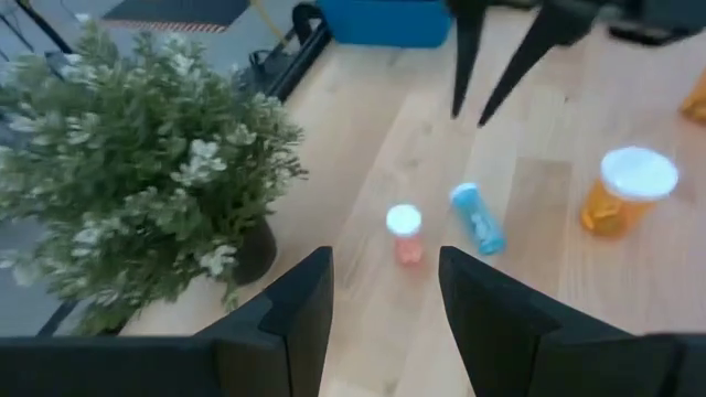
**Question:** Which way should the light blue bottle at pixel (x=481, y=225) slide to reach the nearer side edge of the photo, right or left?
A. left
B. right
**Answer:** B.

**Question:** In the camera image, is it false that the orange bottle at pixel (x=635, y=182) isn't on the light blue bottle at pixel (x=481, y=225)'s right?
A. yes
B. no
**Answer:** A.

